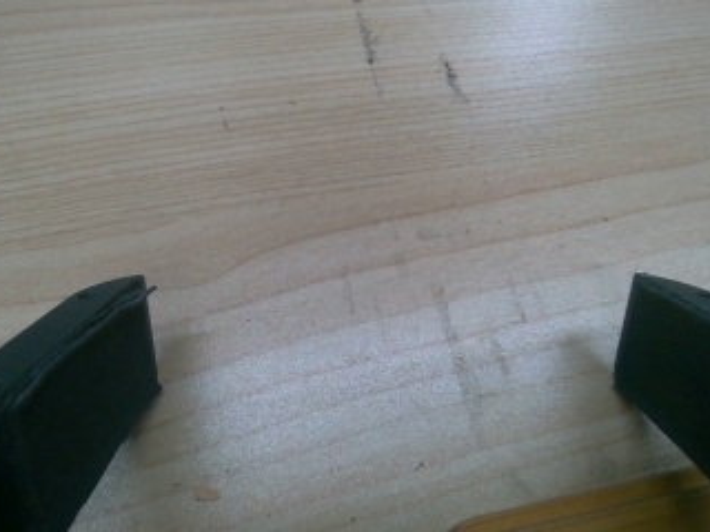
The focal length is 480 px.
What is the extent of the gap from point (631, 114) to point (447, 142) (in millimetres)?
52

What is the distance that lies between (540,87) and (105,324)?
0.126 metres

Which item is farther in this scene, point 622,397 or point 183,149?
point 183,149

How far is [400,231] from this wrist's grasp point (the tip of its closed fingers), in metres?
0.017

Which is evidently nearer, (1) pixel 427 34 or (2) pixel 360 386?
(2) pixel 360 386

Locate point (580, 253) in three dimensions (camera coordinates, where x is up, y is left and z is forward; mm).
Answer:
(3, -52, 114)

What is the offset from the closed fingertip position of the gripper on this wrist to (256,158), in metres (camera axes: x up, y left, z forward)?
(0.035, 0.030, 0.009)

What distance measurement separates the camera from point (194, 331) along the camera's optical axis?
102mm

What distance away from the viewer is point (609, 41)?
146 mm

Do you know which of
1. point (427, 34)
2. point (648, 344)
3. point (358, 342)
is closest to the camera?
point (648, 344)

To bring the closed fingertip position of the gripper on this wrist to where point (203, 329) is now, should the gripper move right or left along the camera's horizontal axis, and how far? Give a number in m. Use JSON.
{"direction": "left", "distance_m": 0.037}

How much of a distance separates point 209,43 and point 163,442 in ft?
0.369

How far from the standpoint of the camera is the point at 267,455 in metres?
0.092

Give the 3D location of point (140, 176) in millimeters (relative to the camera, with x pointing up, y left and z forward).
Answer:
(23, 54, 120)

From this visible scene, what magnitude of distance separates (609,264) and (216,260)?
0.090m

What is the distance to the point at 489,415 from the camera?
9.7 cm

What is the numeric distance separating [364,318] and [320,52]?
0.273ft

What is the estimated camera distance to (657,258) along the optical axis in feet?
0.374

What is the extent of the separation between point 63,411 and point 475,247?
0.088m

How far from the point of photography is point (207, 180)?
120 millimetres

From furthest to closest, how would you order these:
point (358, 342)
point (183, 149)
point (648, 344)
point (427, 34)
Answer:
point (427, 34) > point (183, 149) > point (358, 342) > point (648, 344)

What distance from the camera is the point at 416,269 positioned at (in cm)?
11.1

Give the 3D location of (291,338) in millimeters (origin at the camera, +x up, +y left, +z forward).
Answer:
(-15, 14, 102)

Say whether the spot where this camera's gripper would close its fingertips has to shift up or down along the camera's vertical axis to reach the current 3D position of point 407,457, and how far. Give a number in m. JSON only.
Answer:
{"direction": "down", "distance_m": 0.029}

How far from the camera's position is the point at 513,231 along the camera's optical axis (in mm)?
116

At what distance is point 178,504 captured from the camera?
87mm
